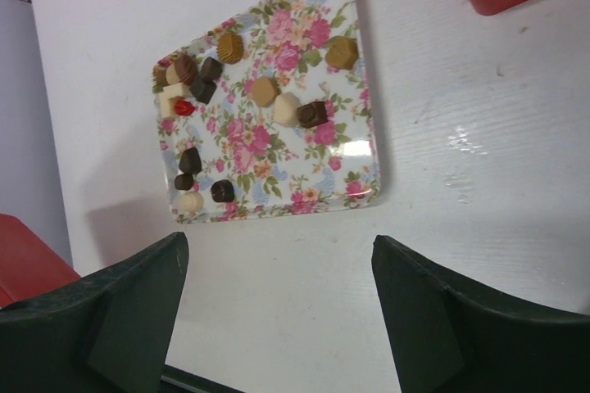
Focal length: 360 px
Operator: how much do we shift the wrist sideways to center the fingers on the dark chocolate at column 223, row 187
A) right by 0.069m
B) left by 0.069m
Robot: B) left by 0.069m
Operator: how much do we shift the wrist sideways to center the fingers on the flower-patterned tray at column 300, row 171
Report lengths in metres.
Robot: right by 0.017m
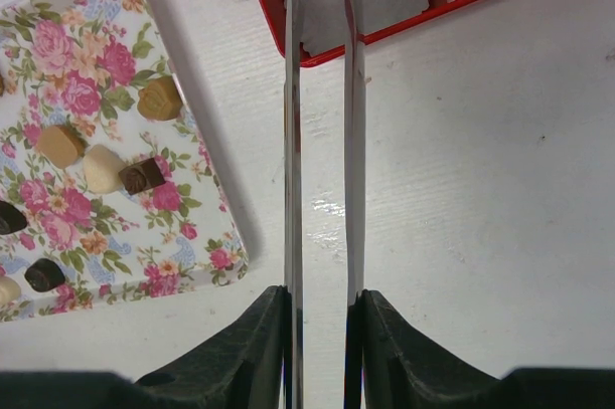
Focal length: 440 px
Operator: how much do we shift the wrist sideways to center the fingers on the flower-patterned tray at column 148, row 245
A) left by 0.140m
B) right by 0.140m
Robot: A) left by 0.140m
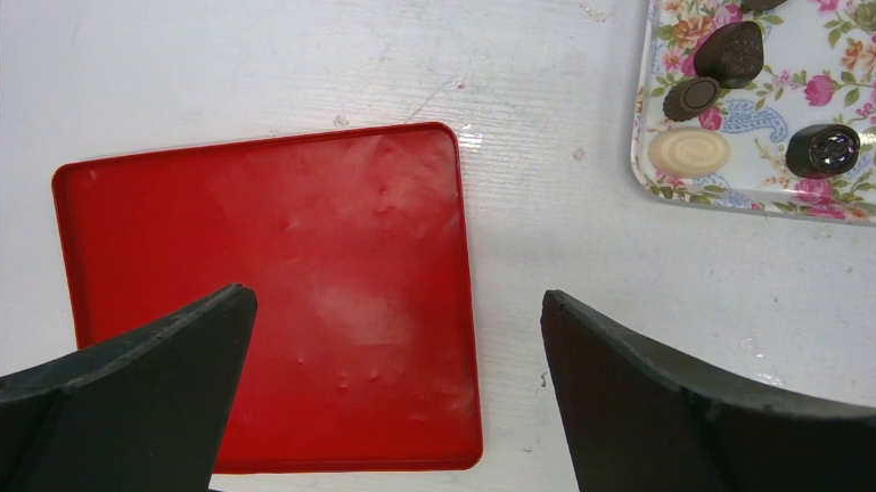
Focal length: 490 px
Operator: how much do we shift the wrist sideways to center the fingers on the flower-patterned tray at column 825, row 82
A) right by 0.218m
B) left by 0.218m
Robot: A) right by 0.218m
